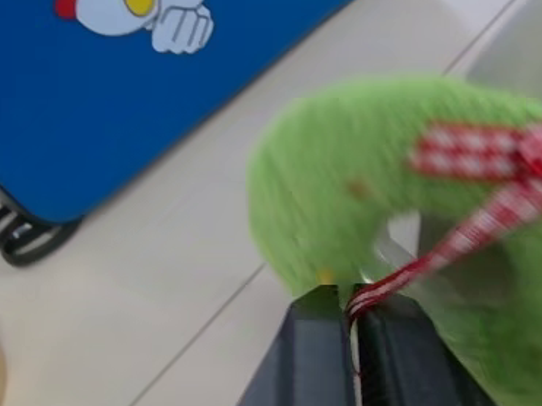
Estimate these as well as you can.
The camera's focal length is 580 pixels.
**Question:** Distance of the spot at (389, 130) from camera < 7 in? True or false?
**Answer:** True

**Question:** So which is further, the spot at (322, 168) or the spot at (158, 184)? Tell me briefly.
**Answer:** Looks like the spot at (158, 184).

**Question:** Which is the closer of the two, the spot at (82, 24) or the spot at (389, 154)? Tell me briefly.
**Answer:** That would be the spot at (389, 154).

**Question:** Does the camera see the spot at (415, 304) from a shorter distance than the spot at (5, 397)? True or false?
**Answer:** True

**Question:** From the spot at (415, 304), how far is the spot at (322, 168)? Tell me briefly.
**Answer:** That's roughly 1.0 in.

